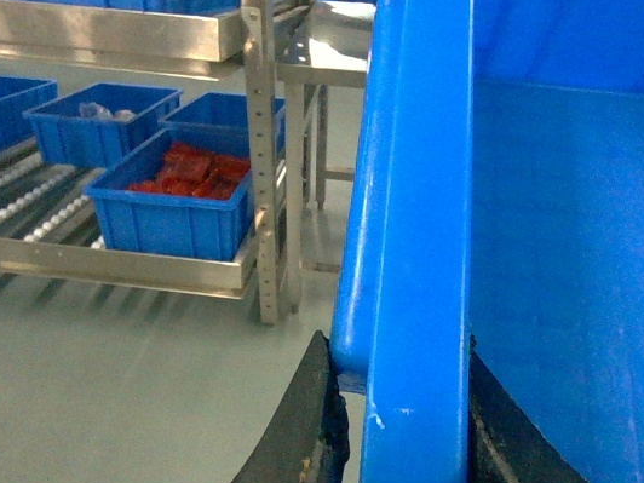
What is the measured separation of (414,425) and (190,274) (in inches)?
47.01

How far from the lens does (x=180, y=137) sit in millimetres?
1559

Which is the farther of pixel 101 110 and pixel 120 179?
pixel 101 110

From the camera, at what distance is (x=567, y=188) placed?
0.265 metres

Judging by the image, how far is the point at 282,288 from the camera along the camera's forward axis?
4.969 ft

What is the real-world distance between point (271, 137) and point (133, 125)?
2.426 feet

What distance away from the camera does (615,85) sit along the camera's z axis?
28.7 centimetres

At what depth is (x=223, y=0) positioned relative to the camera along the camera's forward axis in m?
1.090

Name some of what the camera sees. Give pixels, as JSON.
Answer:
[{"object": "shelf", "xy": [23, 197]}]

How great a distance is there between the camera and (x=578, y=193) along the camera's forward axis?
10.39 inches

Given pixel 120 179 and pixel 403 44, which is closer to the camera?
pixel 403 44

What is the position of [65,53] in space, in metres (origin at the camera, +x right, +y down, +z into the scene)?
(-0.449, -0.331, 0.890)

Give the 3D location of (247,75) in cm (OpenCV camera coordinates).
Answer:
(-15.3, -34.5, 103.0)

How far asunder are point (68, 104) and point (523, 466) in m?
2.004

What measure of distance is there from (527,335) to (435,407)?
180 mm

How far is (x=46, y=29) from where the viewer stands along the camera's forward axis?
868 mm

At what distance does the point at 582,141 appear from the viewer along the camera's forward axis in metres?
0.276

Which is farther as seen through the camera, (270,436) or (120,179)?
(120,179)
